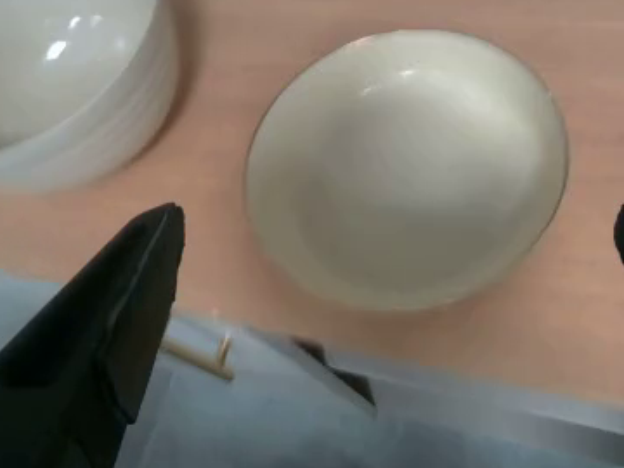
1. what is distance between pixel (224,231) and pixel (222,189)
Report lengths in metres.
0.026 meters
2. What depth would a depth sensor at the camera report for pixel (519,118)? Report lengths in metres.
0.275 meters
3. What's farther from the viewpoint: pixel (181,389) or pixel (224,231)?
pixel (181,389)
4. If you stretched a string from pixel (605,78) straight to pixel (181,389), how long would it be? Report lengths in metres.
0.996 meters
5. What's the as-the-crow-flies distance from pixel (248,160) to pixel (186,460)? Report lengths in metres.
0.908 meters
